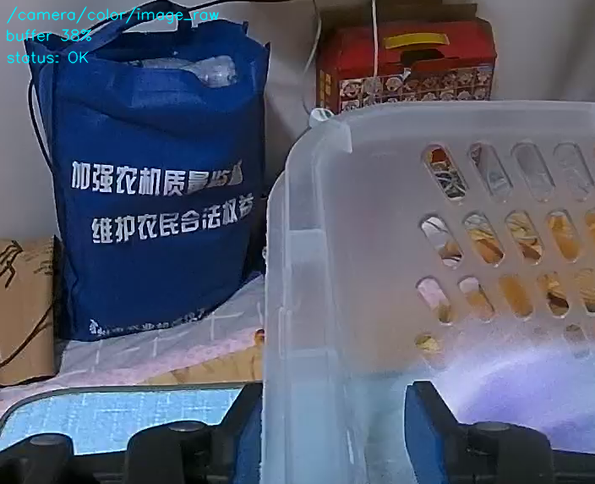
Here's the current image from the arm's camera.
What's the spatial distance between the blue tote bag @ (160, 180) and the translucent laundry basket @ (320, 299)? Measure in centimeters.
54.8

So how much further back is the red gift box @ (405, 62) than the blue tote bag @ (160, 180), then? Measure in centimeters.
17.3

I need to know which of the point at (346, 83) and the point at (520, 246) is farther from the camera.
point at (346, 83)

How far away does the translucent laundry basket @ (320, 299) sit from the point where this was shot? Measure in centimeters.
13.8

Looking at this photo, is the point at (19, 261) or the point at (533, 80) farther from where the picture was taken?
point at (533, 80)

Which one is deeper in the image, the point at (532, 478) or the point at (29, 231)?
point at (29, 231)

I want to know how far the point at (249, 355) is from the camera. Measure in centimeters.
69.1

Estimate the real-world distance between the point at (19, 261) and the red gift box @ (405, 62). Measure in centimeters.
57.5

